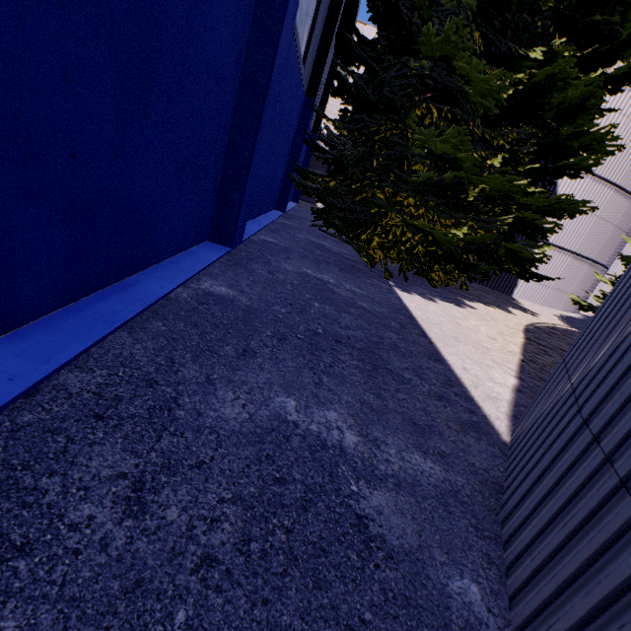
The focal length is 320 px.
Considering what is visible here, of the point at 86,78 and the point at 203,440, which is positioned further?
the point at 86,78

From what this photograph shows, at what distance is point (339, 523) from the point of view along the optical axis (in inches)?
74.2

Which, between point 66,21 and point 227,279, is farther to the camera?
point 227,279

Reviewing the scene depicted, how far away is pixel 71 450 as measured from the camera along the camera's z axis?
5.77 feet

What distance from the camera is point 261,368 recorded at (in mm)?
3070

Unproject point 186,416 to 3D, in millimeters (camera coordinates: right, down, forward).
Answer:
(-912, 716, 2236)

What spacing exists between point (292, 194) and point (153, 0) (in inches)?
861

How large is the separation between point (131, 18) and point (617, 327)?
4.44 m

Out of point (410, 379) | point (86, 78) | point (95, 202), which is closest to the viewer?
point (86, 78)

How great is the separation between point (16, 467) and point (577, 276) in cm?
2054

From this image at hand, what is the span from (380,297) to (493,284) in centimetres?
1106

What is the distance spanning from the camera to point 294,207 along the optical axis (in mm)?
21328

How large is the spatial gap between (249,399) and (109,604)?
145cm

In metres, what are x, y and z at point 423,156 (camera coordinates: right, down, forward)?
(2.64, -3.90, 7.72)

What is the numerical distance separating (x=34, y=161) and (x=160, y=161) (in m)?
1.76

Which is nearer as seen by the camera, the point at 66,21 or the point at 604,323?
the point at 66,21

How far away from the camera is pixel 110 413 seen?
2057mm

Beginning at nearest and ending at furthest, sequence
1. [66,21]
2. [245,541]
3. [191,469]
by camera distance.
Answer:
[245,541] < [191,469] < [66,21]

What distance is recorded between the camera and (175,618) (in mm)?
1280

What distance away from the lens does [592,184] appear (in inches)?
538

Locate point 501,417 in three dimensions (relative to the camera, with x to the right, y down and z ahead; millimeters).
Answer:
(2208, 1212, 3748)

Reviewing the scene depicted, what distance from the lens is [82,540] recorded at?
4.63ft

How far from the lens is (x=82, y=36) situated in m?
2.18
